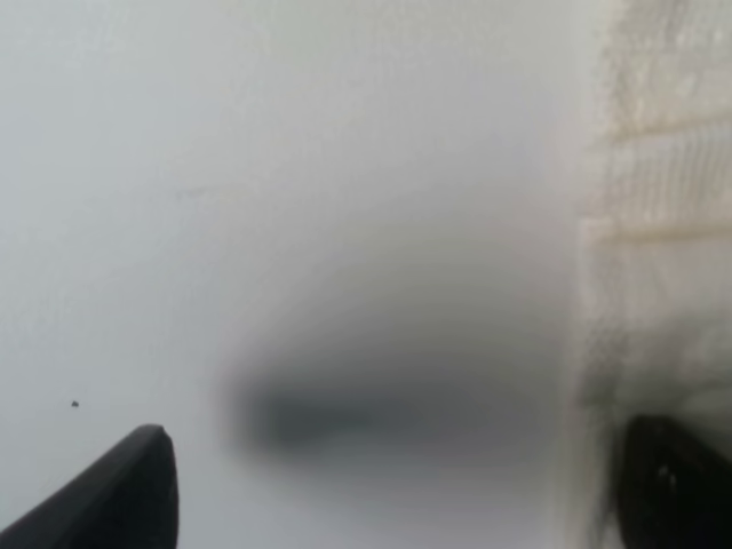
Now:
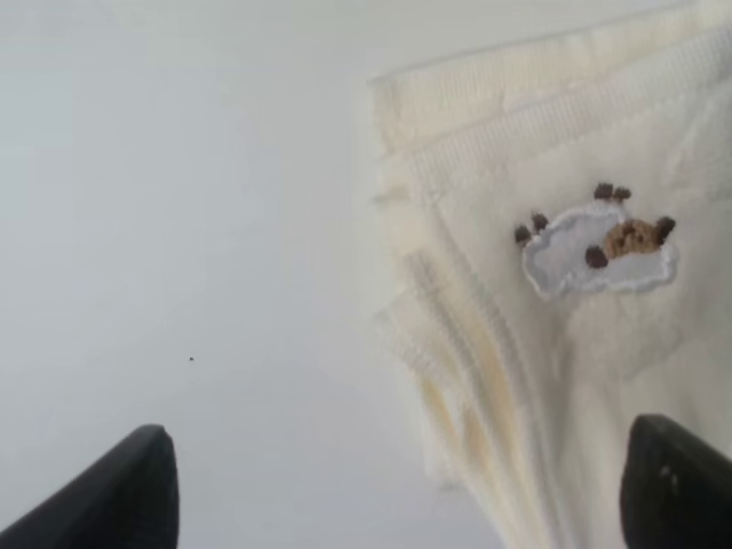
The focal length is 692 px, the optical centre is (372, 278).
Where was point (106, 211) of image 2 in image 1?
out of view
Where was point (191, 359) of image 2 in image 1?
[74, 409]
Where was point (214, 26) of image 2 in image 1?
out of view
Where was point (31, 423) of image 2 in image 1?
out of view
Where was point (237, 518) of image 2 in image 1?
out of view
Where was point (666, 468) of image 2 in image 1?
on the gripper
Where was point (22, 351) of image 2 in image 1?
out of view
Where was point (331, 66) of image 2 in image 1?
out of view
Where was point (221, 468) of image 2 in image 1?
out of view
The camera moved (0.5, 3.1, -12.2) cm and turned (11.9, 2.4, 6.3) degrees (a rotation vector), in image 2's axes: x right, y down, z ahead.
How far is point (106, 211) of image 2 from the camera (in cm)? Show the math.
Match in image 1: out of view, so can't triangulate
Depth by eye ≈ 23.9 cm
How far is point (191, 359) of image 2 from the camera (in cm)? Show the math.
Match in image 1: (74, 409)
Lens distortion: small
Without the rotation = (74, 409) rotated by (-11.9, -2.4, -6.3) degrees = (42, 608)
Parallax in y = 608 − 359 = 249 px
Pixels from centre = 608 − 278 = 330 px
Depth = (focal length × move down − pixels from centre × move ahead) ÷ parallax = (692 × 3.1 − 330 × (-12.2)) ÷ 249 = (2145.2 − (-4026)) ÷ 249 = 6171.2 ÷ 249 = 24.8 cm
